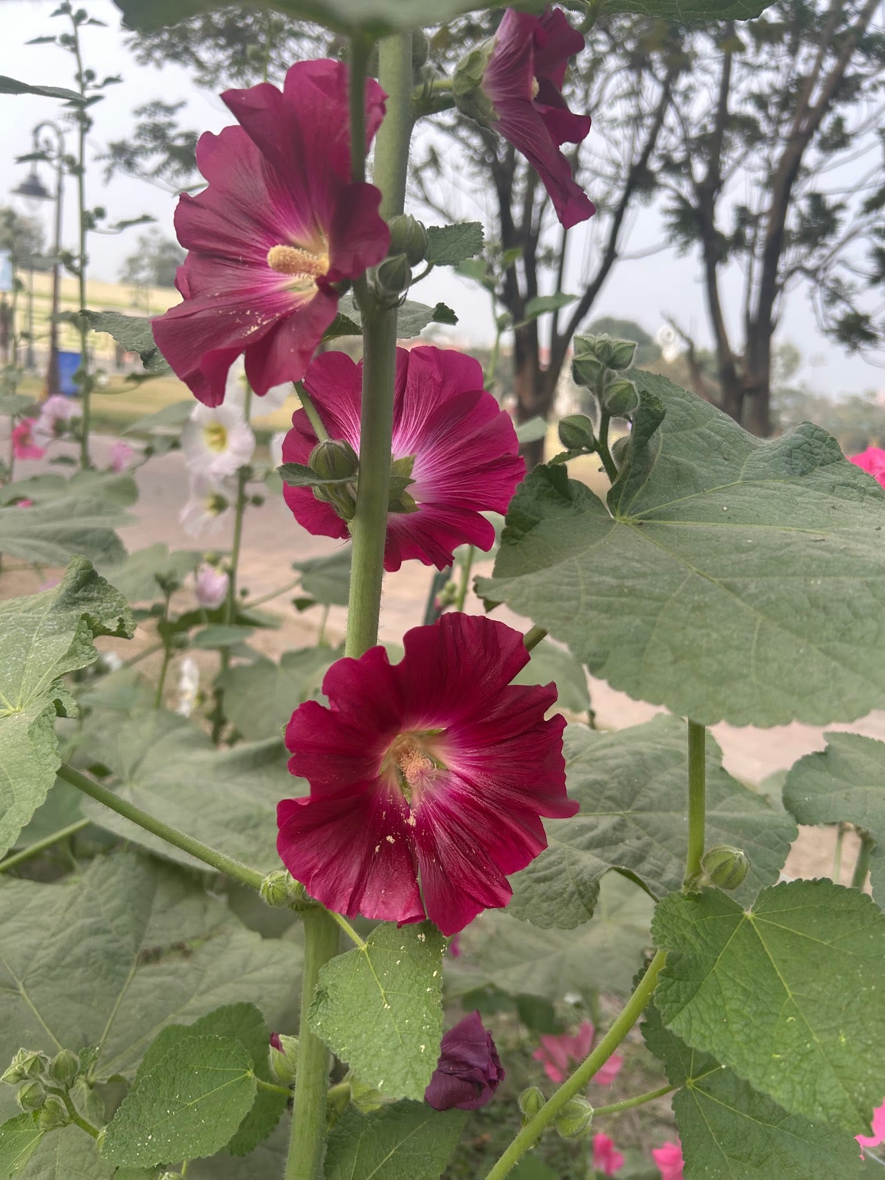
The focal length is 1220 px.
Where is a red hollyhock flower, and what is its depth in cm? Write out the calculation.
Pixel: (271, 231)
Edges: (213, 404), (331, 61)
Span in pixels = √((331 − 213)² + (404 − 61)²) = 363 px
Physical span ≈ 11.0 cm
Distance = focal length × physical span ÷ span in pixels = 1220 × 11.0 ÷ 363 = 37.0 cm
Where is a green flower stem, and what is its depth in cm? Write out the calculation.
Pixel: (161, 829)
Edges: (58, 769), (259, 885)
Span in pixels = √((259 − 58)² + (885 − 769)²) = 232 px
Physical span ≈ 8.0 cm
Distance = focal length × physical span ÷ span in pixels = 1220 × 8.0 ÷ 232 = 42.1 cm
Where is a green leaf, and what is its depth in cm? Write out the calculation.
Pixel: (641, 821)
Edges: (511, 880), (752, 791)
Span in pixels = √((752 − 511)² + (880 − 791)²) = 257 px
Physical span ≈ 10.3 cm
Distance = focal length × physical span ÷ span in pixels = 1220 × 10.3 ÷ 257 = 48.9 cm
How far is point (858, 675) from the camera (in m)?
0.337
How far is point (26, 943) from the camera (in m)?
0.585
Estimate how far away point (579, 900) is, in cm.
44.5
